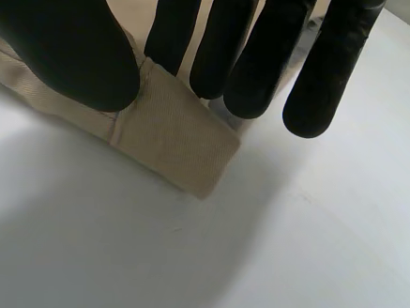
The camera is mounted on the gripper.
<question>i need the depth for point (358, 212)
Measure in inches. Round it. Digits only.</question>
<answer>12</answer>
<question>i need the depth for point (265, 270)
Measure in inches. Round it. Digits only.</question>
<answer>9</answer>
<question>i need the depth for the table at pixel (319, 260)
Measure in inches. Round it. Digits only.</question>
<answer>10</answer>
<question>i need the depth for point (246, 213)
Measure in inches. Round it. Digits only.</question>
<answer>10</answer>
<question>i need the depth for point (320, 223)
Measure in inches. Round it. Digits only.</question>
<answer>11</answer>
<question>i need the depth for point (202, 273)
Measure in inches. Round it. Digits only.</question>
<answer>9</answer>
